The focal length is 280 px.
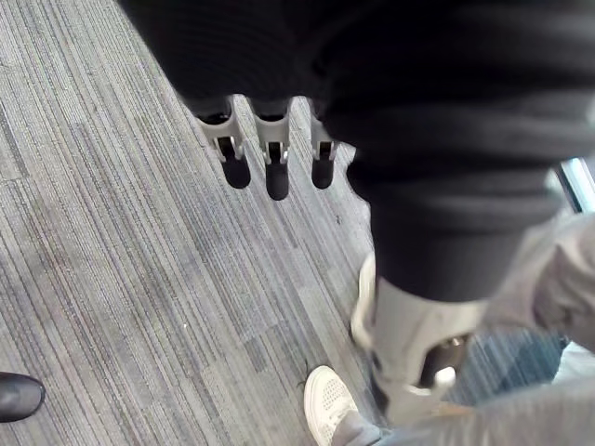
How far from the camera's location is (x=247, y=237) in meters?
0.692

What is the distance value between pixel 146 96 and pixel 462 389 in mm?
1129

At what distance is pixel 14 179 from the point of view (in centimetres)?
47.9

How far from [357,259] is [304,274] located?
8.23 inches

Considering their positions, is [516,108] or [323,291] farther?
[323,291]

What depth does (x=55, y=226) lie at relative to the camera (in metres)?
0.496

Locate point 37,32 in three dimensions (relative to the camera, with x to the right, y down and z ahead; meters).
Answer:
(-0.530, -0.396, 0.547)

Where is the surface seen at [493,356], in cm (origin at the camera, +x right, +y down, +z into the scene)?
(62.2, 41.3, 93.2)

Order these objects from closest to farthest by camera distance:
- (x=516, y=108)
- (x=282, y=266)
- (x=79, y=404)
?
(x=516, y=108) < (x=79, y=404) < (x=282, y=266)

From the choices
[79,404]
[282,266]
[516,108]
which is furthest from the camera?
[282,266]

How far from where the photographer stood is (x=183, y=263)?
0.598 meters

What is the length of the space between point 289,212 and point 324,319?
30.7cm

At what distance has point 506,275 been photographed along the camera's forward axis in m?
0.063

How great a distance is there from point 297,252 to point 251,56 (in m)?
0.708

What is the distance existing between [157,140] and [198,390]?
53.5 centimetres

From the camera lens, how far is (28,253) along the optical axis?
467 millimetres

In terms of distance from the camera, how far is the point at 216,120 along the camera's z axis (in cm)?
12.6

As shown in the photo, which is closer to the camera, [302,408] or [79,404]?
[79,404]

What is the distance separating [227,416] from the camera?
571 mm

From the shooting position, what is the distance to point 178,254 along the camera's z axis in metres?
0.597

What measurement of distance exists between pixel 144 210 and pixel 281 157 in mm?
521

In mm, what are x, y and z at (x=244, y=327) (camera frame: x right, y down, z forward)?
(-137, 216, 633)

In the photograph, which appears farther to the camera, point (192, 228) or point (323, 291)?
point (323, 291)
